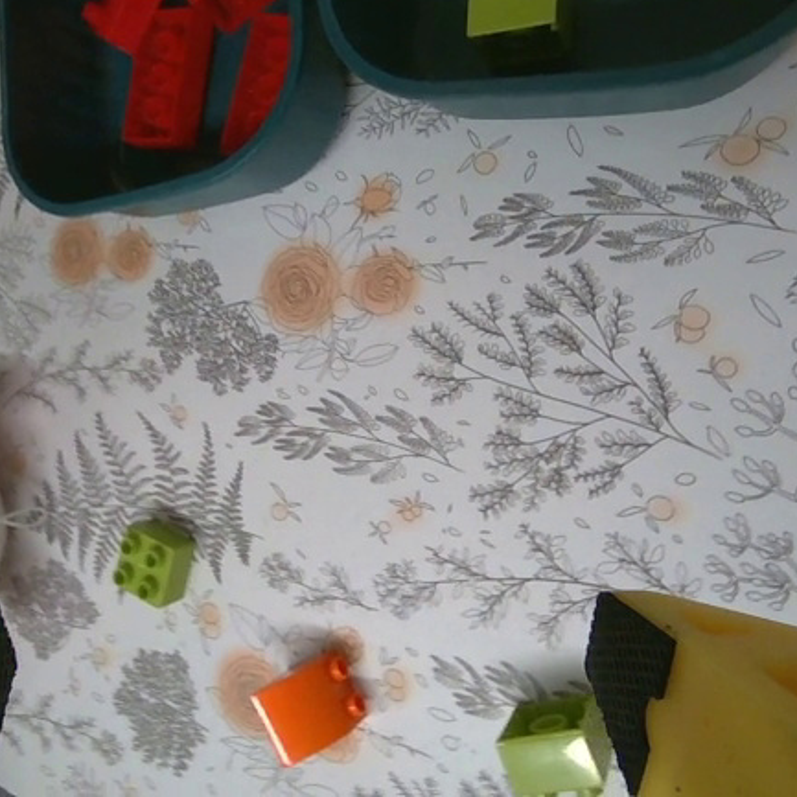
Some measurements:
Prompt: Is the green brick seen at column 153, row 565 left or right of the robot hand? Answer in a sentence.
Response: To grasp the green brick seen at column 153, row 565, the jaws have to slide left.

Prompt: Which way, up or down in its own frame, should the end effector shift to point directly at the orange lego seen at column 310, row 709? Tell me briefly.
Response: Shift down.

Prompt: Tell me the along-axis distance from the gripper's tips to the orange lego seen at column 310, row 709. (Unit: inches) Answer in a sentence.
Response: Only counting the approach direction, the orange lego seen at column 310, row 709 is forward of the fingertip plane by 5.4 inches.

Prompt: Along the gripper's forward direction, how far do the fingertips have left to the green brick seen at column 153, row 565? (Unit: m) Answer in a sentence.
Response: Measured along the approach axis, the fingertips are short of the green brick seen at column 153, row 565 by 0.200 meters.

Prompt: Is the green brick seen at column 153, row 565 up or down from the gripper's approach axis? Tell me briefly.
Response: Move the gripper down.

